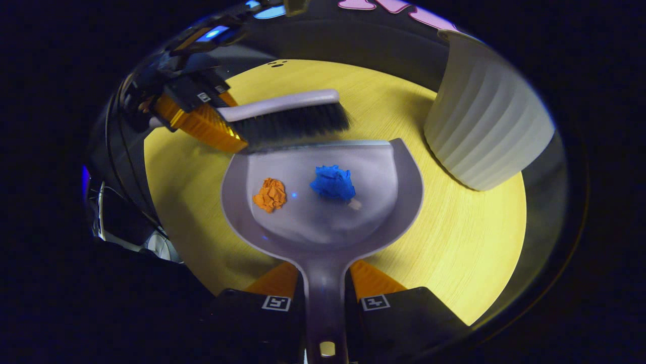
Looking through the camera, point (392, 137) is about 235 mm away.
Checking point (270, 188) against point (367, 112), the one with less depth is point (270, 188).
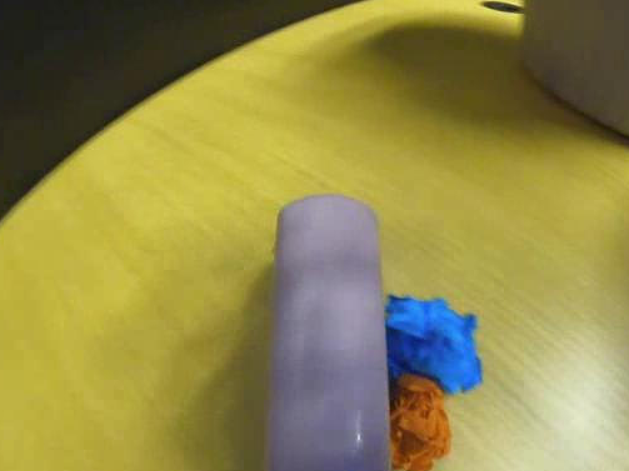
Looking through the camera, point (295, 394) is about 106 mm away.
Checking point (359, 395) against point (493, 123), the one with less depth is point (359, 395).
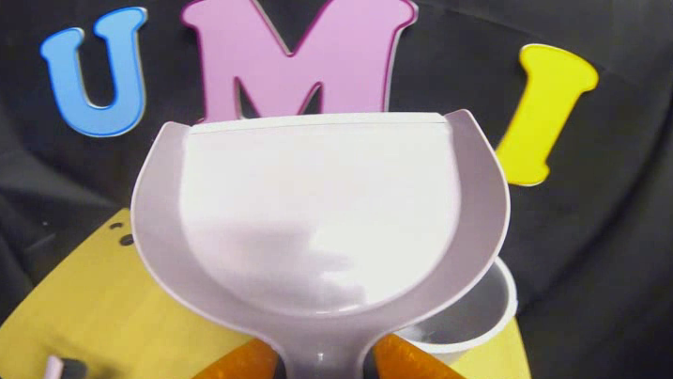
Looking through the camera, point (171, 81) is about 497 mm away.
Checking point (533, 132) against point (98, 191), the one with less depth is point (533, 132).
